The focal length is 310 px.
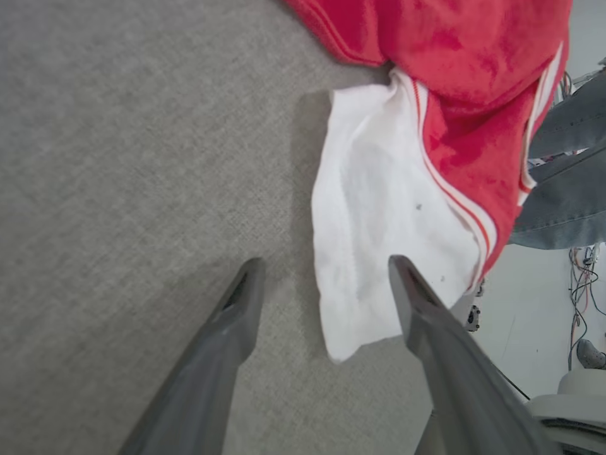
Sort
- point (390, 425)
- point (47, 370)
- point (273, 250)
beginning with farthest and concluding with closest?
point (390, 425)
point (273, 250)
point (47, 370)

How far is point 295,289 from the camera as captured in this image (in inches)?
4.95

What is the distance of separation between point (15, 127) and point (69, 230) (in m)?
0.030

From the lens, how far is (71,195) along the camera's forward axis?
0.294ft

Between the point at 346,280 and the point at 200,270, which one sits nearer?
the point at 200,270

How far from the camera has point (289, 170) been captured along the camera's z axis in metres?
0.123

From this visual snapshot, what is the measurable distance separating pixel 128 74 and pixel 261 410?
0.404 feet

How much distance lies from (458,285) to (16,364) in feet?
0.605

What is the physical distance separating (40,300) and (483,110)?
0.723 ft

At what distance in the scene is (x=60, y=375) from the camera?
3.43 inches

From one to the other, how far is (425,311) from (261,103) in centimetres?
9.3

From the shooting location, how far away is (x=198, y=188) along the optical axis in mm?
106

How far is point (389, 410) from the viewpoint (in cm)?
16.3

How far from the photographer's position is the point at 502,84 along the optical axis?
16.6cm

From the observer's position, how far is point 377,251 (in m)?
0.143

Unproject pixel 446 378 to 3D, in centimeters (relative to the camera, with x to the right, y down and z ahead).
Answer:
(3.0, 3.1, 6.3)

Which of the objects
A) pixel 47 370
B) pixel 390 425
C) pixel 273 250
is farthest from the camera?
pixel 390 425

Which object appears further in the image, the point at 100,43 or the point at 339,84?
the point at 339,84

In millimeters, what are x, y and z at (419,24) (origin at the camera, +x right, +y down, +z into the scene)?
(57, -101, 145)

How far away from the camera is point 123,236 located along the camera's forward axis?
9.5 centimetres

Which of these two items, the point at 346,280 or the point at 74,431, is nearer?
the point at 74,431

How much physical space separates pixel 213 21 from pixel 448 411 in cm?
13.6

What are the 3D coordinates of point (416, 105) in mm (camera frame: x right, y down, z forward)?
(60, -64, 157)
